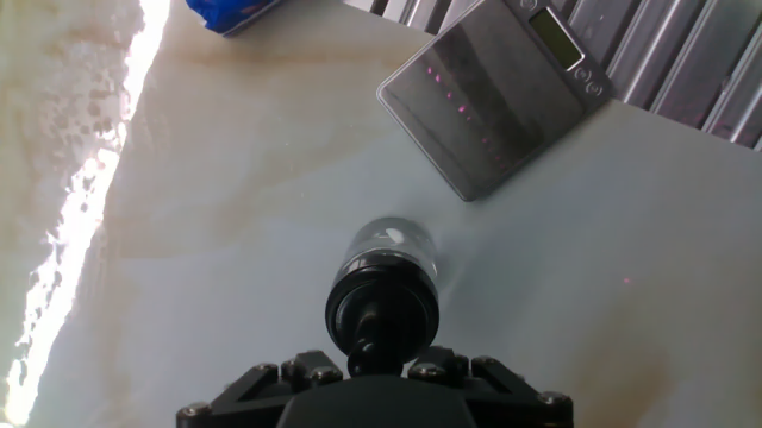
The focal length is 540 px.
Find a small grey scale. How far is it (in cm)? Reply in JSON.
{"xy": [504, 83], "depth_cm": 36.4}
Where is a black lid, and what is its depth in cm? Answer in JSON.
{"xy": [382, 307], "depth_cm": 23.2}
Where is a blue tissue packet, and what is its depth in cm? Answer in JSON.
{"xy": [233, 19], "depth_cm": 35.3}
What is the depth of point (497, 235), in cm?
40.0
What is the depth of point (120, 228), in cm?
42.1
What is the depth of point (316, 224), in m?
0.408
